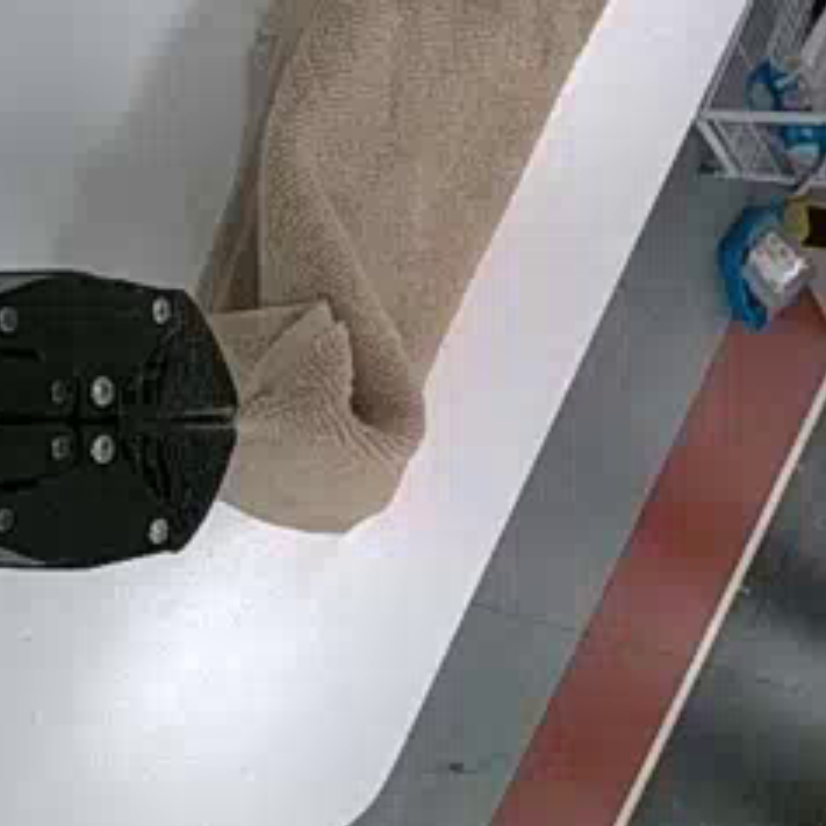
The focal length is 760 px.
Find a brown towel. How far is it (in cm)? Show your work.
Position in the image: (413, 81)
Edge pixels: (243, 179), (468, 274)
Span in pixels = √((468 - 243)² + (274 - 179)²) = 244 px
Real span ≈ 9.3 cm
Depth = focal length · real span / span in pixels = 760 · 9.3 / 244 = 29.0 cm
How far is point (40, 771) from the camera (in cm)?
27.7
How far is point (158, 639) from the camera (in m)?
0.295
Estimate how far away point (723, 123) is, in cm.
174.1
